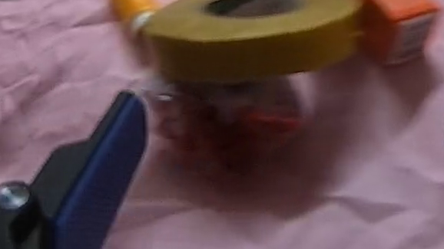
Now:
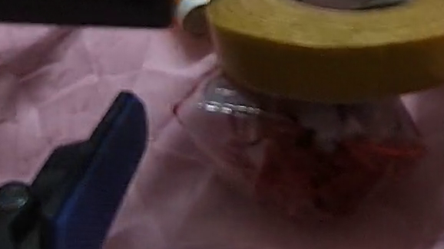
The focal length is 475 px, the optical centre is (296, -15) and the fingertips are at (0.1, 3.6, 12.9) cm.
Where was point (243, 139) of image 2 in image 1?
[169, 116]
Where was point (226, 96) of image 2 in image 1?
[161, 86]
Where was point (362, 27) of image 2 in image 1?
[244, 27]
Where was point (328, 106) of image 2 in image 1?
[221, 86]
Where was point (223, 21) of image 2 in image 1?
[153, 29]
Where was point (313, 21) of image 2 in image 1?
[212, 23]
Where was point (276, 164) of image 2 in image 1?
[193, 134]
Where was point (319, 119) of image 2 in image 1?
[218, 97]
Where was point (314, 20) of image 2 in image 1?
[220, 26]
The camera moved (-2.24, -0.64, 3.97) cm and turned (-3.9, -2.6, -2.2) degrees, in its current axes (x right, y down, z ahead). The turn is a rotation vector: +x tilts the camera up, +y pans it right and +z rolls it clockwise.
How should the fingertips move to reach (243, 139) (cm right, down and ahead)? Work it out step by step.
Match in image 1: (169, 116)
Lens distortion: large, but it mostly cancels out here
Corrected for the turn = (169, 116) rotated by (3.9, 2.6, 2.2) degrees = (189, 76)
Disparity in y = 76 - 139 = -63 px
Pixels from centre = 76 - (-15) = 91 px
Depth = (focal length * move down - pixels from centre * move ahead) / disparity = (475 * (-0.64) - 91 * 3.97) / (-63) = (-304 - 361.27) / (-63) = -665.27 / (-63) = 10.6 cm
Right of the camera: about -1.3 cm
Down from the camera: about 3.6 cm
Offset = (right, down, depth) - fingertips = (-1.3, 3.6, 10.6) - (0.1, 3.6, 12.9) = (-1.4, 0.0, -2.3) cm
Between the fingers? yes
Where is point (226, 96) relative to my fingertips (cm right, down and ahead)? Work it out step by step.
Match in image 1: (161, 86)
Lens distortion: too large to triangulate
Depth by eye: about 11.9 cm
Right of the camera = (x - centre x) * depth / focal length = (226 - 296) * 11.9 / 475 = -1.8 cm
Down from the camera = (y - centre y) * depth / focal length = (96 - (-15)) * 11.9 / 475 = 2.8 cm
Offset = (right, down, depth) - fingertips = (-1.8, 2.8, 11.9) - (0.1, 3.6, 12.9) = (-1.9, -0.8, -1.0) cm
Between the fingers? maybe
